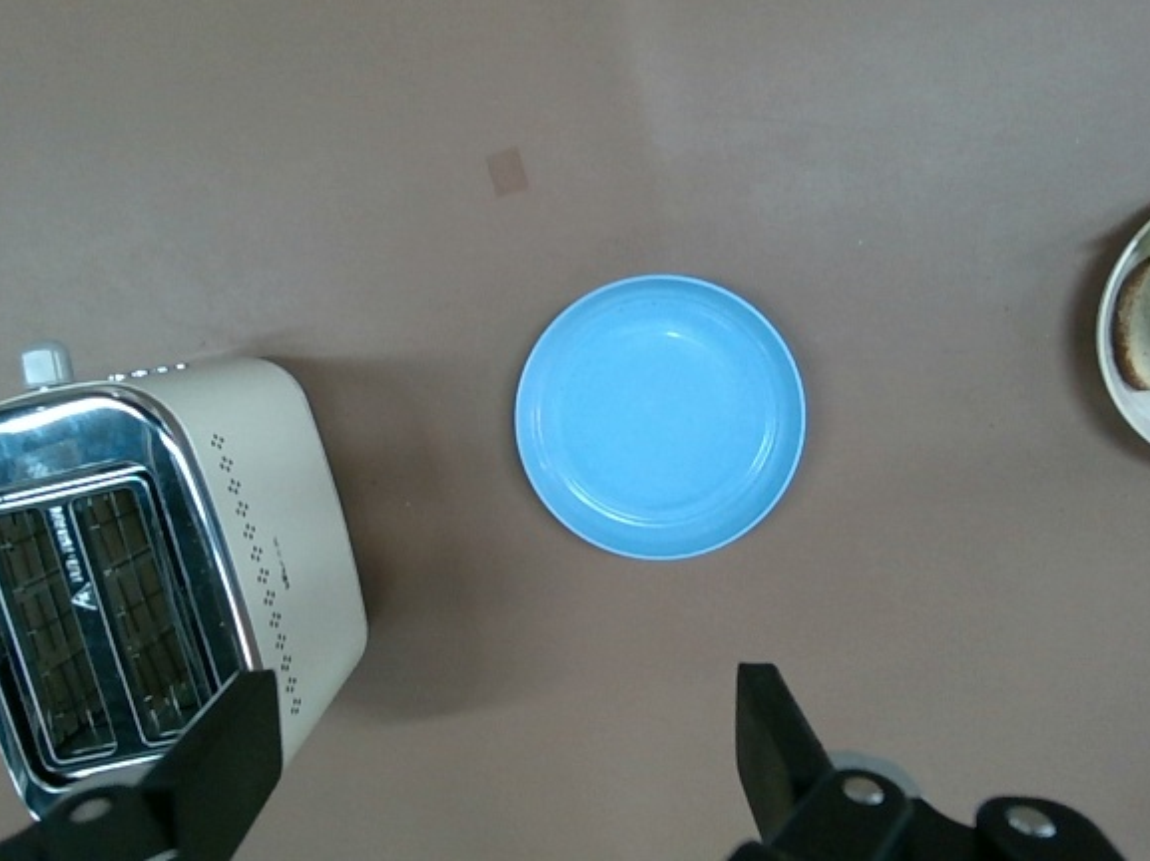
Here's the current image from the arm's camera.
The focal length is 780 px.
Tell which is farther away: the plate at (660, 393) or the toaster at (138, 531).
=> plate
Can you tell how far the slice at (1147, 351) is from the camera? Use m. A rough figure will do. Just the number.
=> 0.51
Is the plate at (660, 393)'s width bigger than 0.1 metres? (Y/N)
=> Y
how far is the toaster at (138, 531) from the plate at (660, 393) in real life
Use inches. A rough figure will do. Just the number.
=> 13
